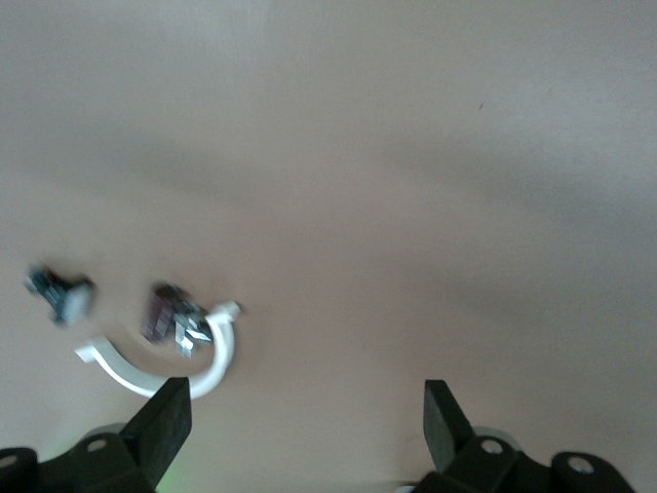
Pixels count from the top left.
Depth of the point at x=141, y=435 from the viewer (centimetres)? 11.4 centimetres, roughly.
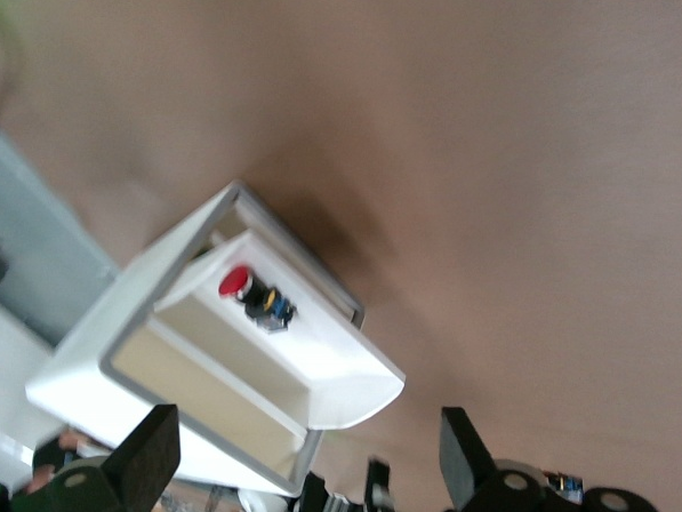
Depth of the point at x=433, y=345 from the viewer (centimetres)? 70.6 centimetres, roughly.
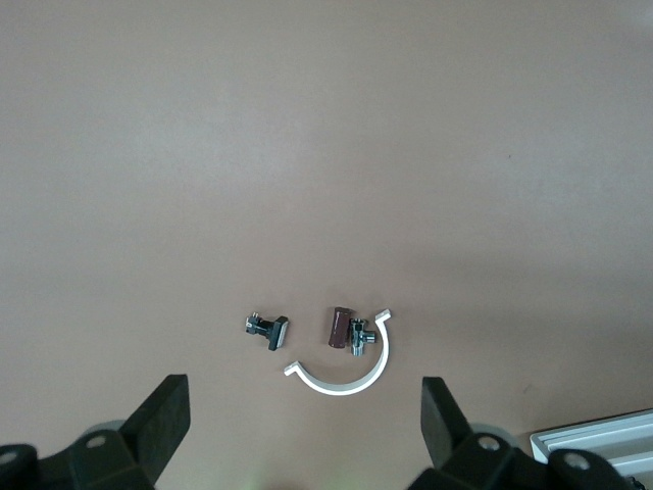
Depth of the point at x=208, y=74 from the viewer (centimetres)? 61.0 centimetres, roughly.
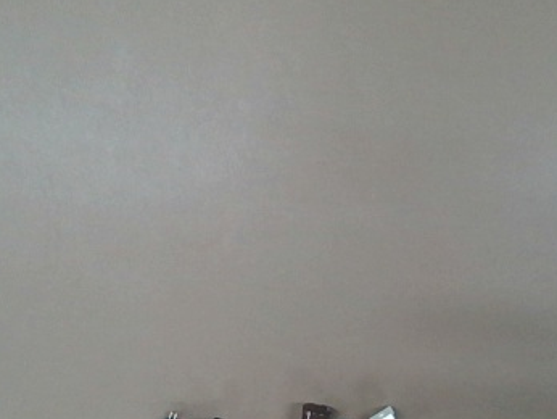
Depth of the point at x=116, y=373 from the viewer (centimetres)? 62.2 centimetres, roughly.
